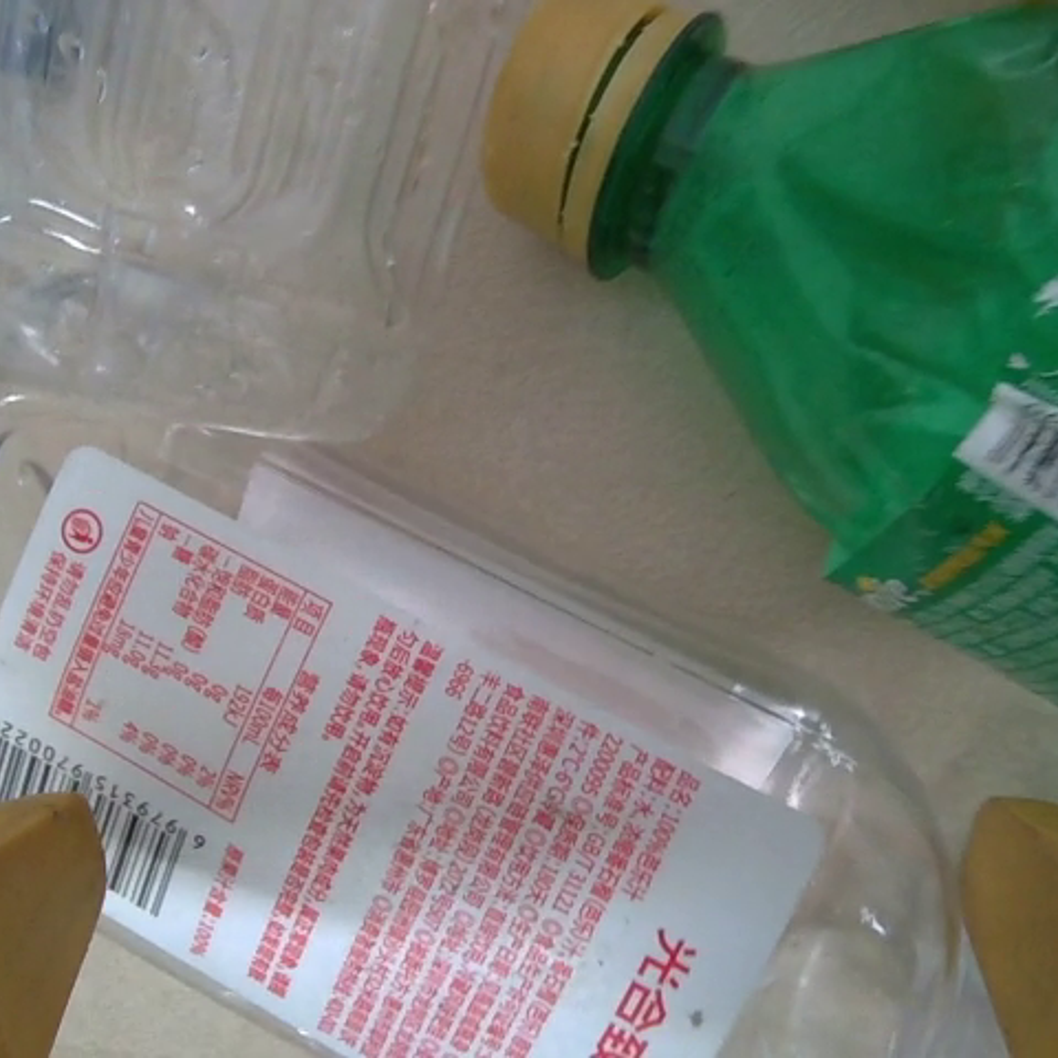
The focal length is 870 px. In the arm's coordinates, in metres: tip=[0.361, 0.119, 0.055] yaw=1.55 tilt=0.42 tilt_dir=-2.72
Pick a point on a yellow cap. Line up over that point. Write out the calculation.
Yellow cap: pixel (585, 56)
Where the gripper would land: (530, 836)
Offset right in the picture ≈ 0.004 m
Offset up in the picture ≈ 0.085 m
Picture right, in the arm's axes = (cos(yaw), sin(yaw)) = (cos(1.55), sin(1.55)) = (0.021, 1.000)
Picture up, in the arm's axes = (-sin(yaw), cos(yaw)) = (-1.000, 0.021)
Move = offset right × picture right + offset up × picture up = 0.004 × (0.021, 1.000) + 0.085 × (-1.000, 0.021) = (-0.085, 0.006) m
Target = tip + move = (0.361, 0.119) + (-0.085, 0.006) = (0.276, 0.125) m
Distance to move = √((-0.085)² + 0.006²) = 0.085 m
Lined up already (within 0.02 m)? 0.085 ≥ 0.02, so no
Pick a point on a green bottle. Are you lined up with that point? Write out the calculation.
Green bottle: pixel (937, 243)
Where the gripper would land: (530, 836)
Offset right in the picture ≈ 0.041 m
Offset up in the picture ≈ 0.063 m
Picture right, in the arm's axes = (cos(yaw), sin(yaw)) = (cos(1.55), sin(1.55)) = (0.021, 1.000)
Picture up, in the arm's axes = (-sin(yaw), cos(yaw)) = (-1.000, 0.021)
Move = offset right × picture right + offset up × picture up = 0.041 × (0.021, 1.000) + 0.063 × (-1.000, 0.021) = (-0.062, 0.042) m
Target = tip + move = (0.361, 0.119) + (-0.062, 0.042) = (0.299, 0.161) m
Distance to move = √((-0.062)² + 0.042²) = 0.075 m
Lined up (within 0.02 m)? 0.075 ≥ 0.02, so no
